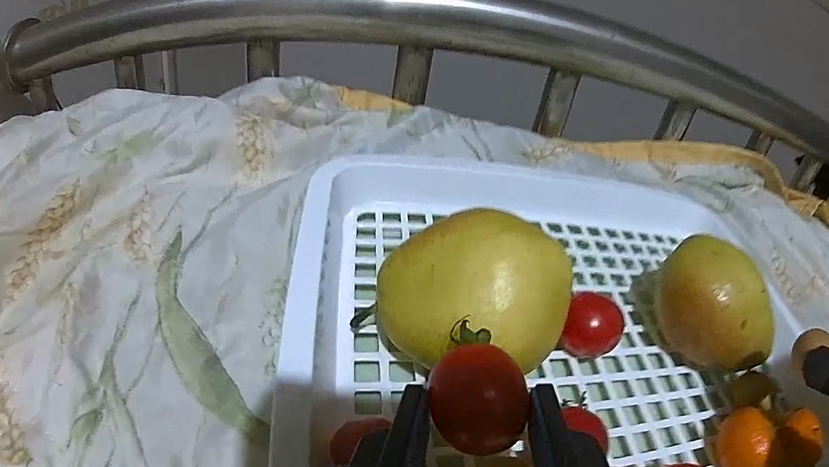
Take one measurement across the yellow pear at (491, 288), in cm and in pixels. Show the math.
Actual size: about 7.5 cm
Edges: (376, 283), (571, 293)
Size in pixels = sqrt((571 - 376)^2 + (293 - 283)^2) = 195 px
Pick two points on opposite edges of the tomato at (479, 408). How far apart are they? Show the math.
Actual size: about 3.1 cm
Edges: (474, 343), (484, 454)
Size in pixels = sqrt((484 - 474)^2 + (454 - 343)^2) = 111 px
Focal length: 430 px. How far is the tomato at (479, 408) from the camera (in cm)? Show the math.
Distance = focal length * actual size / size in pixels = 430 * 3.1 / 111 = 12.0 cm
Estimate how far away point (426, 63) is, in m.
0.34
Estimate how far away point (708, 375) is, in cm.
22.4
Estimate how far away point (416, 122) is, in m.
0.31
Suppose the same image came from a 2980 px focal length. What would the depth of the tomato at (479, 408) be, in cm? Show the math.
Distance = focal length * actual size / size in pixels = 2980 * 3.1 / 111 = 83.2 cm
